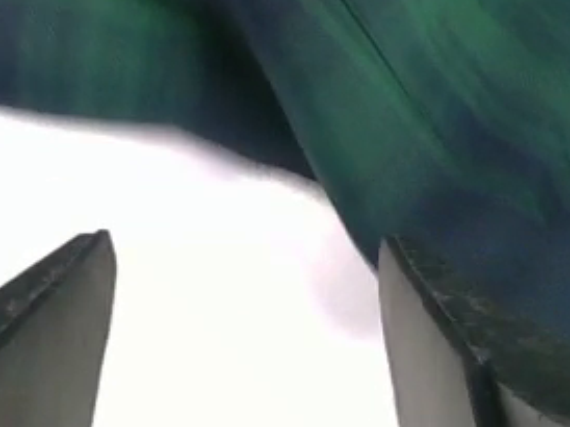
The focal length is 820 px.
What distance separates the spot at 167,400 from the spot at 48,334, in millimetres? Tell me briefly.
The spot at 48,334 lies at a distance from the spot at 167,400 of about 132 millimetres.
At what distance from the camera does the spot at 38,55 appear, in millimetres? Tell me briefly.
The spot at 38,55 is at a depth of 185 millimetres.
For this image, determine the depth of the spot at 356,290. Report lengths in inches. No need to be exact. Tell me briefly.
The spot at 356,290 appears at a camera distance of 9 inches.
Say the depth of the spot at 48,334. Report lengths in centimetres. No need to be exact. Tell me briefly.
The spot at 48,334 sits 11 centimetres from the camera.
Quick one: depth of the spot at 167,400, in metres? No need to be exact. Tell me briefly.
The depth of the spot at 167,400 is 0.23 metres.
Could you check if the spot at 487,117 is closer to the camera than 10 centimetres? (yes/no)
no
